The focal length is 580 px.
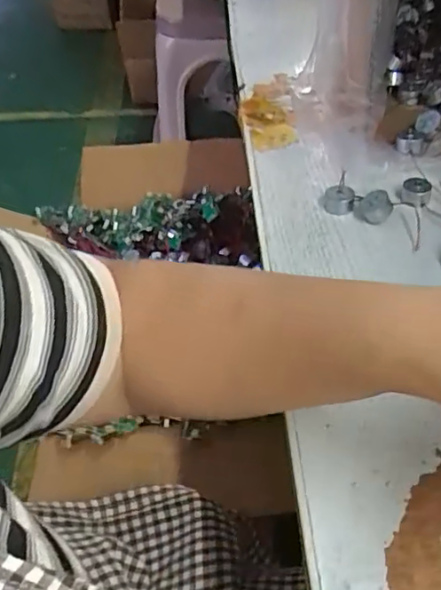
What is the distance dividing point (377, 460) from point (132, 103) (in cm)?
195.5

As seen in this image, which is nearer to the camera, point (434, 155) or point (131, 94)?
point (434, 155)

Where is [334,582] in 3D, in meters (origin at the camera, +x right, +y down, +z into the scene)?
(0.054, 0.136, 0.261)

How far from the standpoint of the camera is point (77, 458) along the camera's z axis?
570mm

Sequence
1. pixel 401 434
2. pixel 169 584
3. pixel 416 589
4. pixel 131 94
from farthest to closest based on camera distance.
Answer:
pixel 131 94 > pixel 169 584 > pixel 401 434 > pixel 416 589

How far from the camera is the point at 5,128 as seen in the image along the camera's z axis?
2193 millimetres

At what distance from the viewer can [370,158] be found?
0.50m

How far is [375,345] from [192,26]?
4.400 feet

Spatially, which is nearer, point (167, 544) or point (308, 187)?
point (167, 544)

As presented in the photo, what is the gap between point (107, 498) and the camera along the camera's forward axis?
1.550ft

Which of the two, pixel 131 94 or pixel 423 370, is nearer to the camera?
pixel 423 370

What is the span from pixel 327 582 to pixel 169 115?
1691 millimetres

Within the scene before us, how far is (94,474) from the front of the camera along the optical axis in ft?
1.84

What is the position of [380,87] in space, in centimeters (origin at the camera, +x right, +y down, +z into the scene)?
(13.3, -17.0, 47.2)

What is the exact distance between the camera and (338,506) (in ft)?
0.95

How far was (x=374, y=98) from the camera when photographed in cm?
47.8

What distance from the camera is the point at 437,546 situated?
0.876ft

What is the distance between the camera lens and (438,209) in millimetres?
449

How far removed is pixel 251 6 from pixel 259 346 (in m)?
0.67

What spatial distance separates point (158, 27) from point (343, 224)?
115.1cm

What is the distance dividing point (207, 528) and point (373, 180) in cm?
31.6

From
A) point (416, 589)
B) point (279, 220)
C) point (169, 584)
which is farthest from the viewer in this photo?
point (279, 220)

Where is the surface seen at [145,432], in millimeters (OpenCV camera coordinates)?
(-72, 138, 585)
